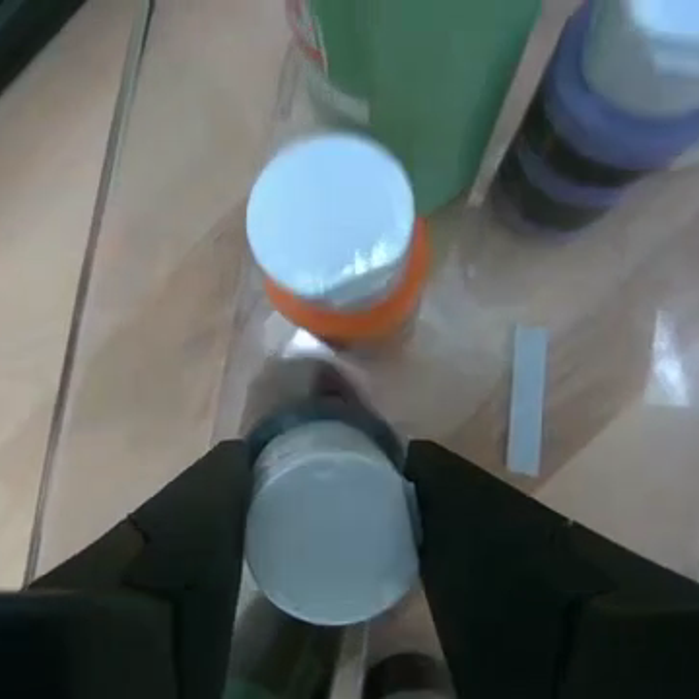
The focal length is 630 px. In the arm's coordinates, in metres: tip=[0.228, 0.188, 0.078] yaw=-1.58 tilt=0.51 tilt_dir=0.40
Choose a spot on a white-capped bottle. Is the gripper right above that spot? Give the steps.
White-capped bottle: pixel (325, 529)
Spot straight below the gripper: (339, 465)
Gap right in the picture ≈ 0.001 m
Gap up in the picture ≈ -0.009 m
Picture right, in the arm's axes = (cos(yaw), sin(yaw)) = (cos(-1.58), sin(-1.58)) = (-0.009, -1.000)
Picture up, in the arm's axes = (-sin(yaw), cos(yaw)) = (1.000, -0.009)
Move = gap right × picture right + gap up × picture up = 0.001 × (-0.009, -1.000) + (-0.009) × (1.000, -0.009) = (-0.009, -0.001) m
Target = tip + move = (0.228, 0.188) + (-0.009, -0.001) = (0.219, 0.187) m
Length of the move = √((-0.009)² + (-0.001)²) = 0.009 m
Lined up (within 0.02 m)? 0.009 < 0.02, so yes
